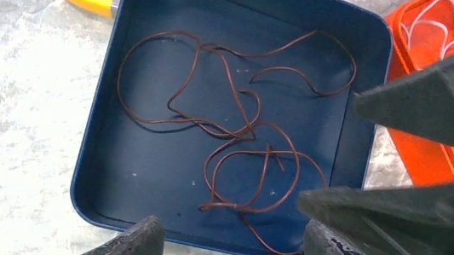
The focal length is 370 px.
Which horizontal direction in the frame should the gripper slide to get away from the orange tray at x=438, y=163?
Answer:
left
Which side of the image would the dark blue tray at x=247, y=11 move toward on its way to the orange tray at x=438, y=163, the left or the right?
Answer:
right
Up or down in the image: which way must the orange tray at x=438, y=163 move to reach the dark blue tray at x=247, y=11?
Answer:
up
